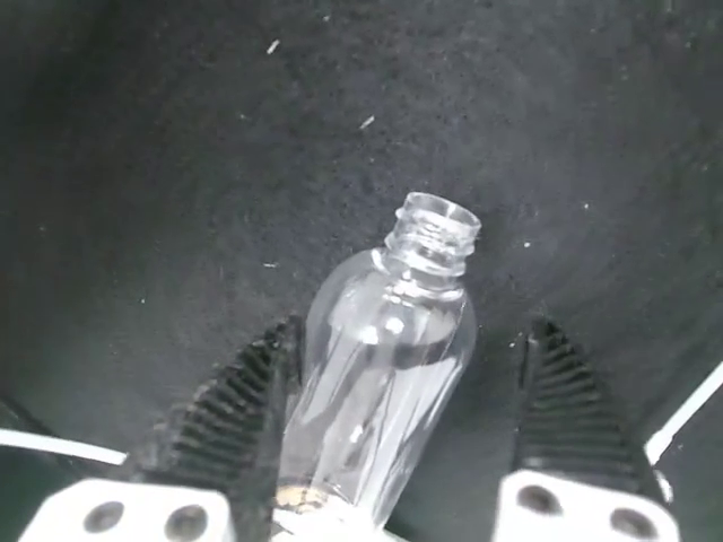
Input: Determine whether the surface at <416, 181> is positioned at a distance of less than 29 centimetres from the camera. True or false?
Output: true
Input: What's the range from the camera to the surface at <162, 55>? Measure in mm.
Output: 125 millimetres
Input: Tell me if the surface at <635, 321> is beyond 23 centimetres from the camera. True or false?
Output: false
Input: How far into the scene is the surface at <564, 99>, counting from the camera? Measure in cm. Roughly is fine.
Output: 13 centimetres
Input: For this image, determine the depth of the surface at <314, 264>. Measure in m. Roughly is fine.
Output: 0.15 metres
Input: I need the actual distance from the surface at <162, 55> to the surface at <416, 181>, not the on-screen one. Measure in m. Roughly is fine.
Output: 0.07 metres
